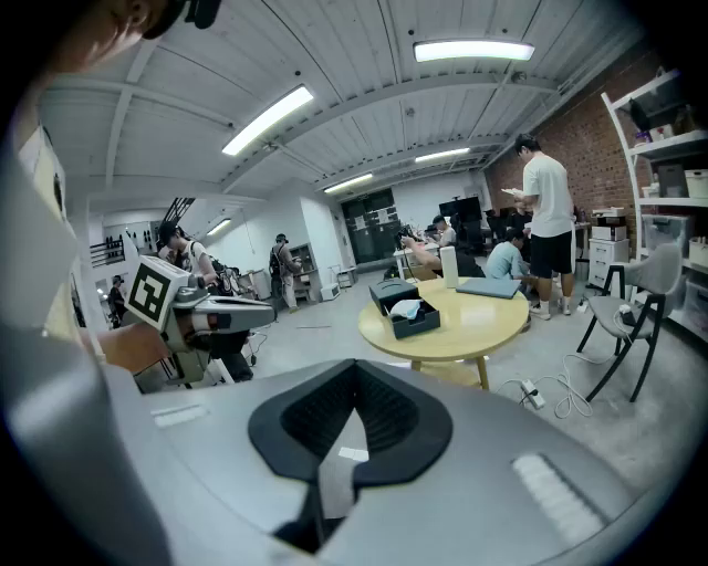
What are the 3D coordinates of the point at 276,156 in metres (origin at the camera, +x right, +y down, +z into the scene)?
(-1.436, -2.154, 2.397)

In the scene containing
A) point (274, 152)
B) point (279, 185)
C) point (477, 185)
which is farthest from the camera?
point (477, 185)

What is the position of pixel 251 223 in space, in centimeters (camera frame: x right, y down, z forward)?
(-283.2, -145.8, 393.3)

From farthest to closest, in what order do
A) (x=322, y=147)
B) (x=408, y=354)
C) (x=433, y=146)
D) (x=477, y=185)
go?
(x=477, y=185) → (x=433, y=146) → (x=322, y=147) → (x=408, y=354)

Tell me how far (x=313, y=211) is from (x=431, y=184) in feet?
11.642

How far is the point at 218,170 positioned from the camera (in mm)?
2112

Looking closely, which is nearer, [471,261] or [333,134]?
[471,261]

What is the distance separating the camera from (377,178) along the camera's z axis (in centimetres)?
422.9

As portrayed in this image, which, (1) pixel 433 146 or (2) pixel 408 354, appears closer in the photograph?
(2) pixel 408 354

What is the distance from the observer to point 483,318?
0.387 metres

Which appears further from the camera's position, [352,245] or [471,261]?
[352,245]

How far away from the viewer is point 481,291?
51.7 cm

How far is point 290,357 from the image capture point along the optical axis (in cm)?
175.7

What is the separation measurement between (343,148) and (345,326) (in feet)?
10.665

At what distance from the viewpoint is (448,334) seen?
0.378m

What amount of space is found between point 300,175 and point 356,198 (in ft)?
6.436

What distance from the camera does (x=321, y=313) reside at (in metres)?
2.941

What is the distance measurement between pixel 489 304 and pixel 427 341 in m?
0.260

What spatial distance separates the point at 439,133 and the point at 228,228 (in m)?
5.973

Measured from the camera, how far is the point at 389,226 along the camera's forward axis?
475.2 cm

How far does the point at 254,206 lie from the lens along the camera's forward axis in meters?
3.824

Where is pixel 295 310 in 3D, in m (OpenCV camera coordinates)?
(-1.294, 0.675, 3.369)

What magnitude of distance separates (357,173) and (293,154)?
1719 mm
